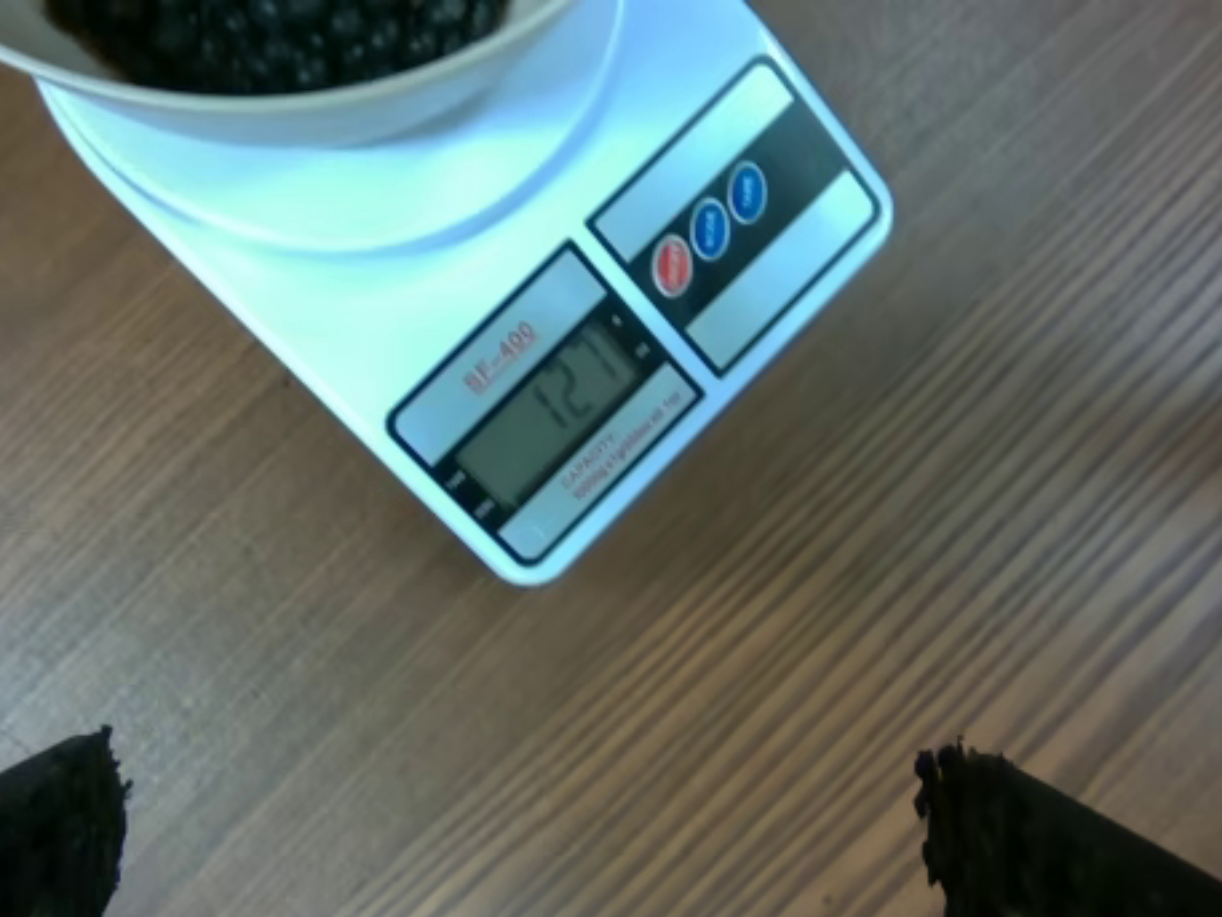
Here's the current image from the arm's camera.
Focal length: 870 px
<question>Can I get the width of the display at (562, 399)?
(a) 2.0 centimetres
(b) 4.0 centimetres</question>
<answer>(a) 2.0 centimetres</answer>
